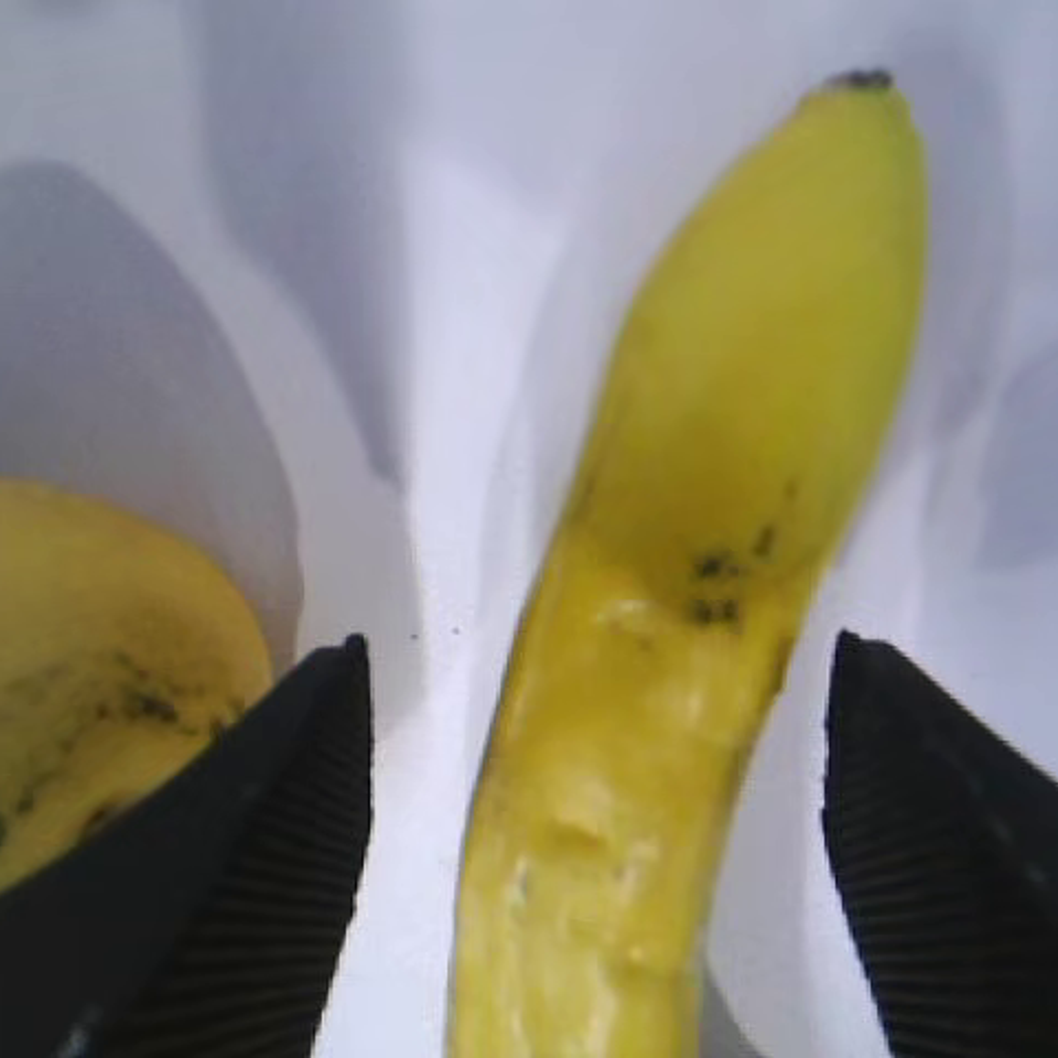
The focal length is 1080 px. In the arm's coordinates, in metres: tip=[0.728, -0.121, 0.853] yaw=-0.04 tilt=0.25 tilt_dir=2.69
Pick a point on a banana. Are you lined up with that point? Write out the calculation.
Banana: at (761, 362)
Spot straight below the gripper: (595, 707)
Error right in the image ≈ 0.016 m
Error up in the image ≈ 0.038 m
Image right, in the arm's axes = (cos(yaw), sin(yaw)) = (cos(-0.04), sin(-0.04)) = (0.999, -0.040)
Image up, in the arm's axes = (-sin(yaw), cos(yaw)) = (0.040, 0.999)
Move = error right · image right + error up · image up = 0.016 · (0.999, -0.040) + 0.038 · (0.040, 0.999) = (0.018, 0.037) m
Goal = tip + move = (0.728, -0.121) + (0.018, 0.037) = (0.746, -0.084) m
Length of the move = √(0.018² + 0.037²) = 0.041 m
Lined up (within 0.02 m)? 0.041 ≥ 0.02, so no
